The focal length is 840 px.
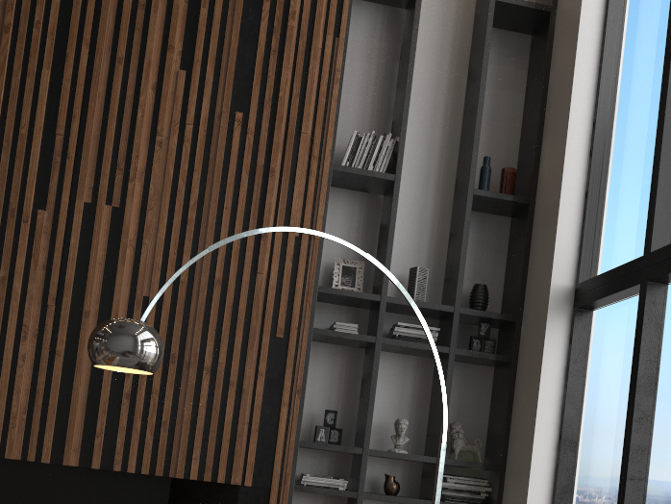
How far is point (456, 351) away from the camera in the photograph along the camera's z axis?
5658 mm

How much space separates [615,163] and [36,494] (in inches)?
168

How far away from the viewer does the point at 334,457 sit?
224 inches

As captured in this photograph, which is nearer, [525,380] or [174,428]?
[174,428]

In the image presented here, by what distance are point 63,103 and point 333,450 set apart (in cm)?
271

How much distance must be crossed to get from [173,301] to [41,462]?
4.14 ft

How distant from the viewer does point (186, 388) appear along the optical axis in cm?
515

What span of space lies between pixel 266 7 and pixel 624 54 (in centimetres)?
228

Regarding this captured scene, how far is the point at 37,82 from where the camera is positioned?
5450 mm

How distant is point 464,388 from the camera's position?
19.5ft

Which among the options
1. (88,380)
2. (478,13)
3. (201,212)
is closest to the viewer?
(88,380)

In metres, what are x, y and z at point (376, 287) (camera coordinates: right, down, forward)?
(0.28, 0.24, 5.87)

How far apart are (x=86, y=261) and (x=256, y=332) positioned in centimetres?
112

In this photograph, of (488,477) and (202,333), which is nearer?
(202,333)

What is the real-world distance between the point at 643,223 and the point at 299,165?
2118mm

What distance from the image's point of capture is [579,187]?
5591 millimetres

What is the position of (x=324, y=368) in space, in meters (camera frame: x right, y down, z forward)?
(-0.08, 0.80, 5.82)

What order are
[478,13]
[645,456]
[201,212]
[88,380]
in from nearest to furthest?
[645,456]
[88,380]
[201,212]
[478,13]

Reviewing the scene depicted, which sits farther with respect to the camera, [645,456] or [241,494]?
[241,494]

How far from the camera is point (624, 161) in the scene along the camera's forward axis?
17.6 ft

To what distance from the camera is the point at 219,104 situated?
5.60m

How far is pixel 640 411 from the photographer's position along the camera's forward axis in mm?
4382

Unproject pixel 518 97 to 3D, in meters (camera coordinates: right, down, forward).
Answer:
(1.33, -1.09, 6.51)
